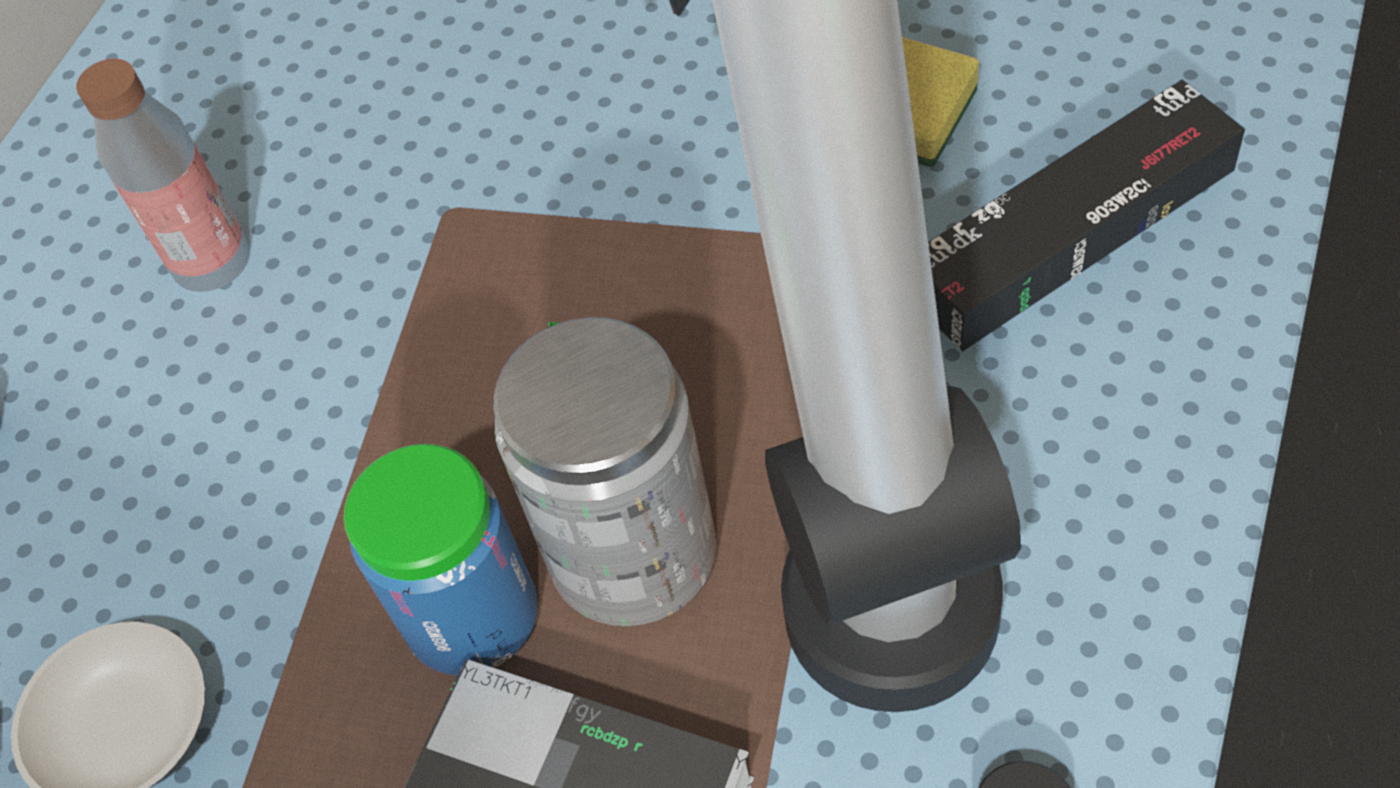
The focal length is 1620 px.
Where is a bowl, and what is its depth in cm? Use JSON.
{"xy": [109, 710], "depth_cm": 77.8}
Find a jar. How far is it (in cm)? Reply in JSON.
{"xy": [441, 557], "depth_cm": 68.0}
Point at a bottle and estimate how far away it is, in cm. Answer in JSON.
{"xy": [162, 178], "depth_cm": 84.2}
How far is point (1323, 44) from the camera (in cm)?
93.1
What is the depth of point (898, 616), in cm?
70.0
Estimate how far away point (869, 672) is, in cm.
71.4
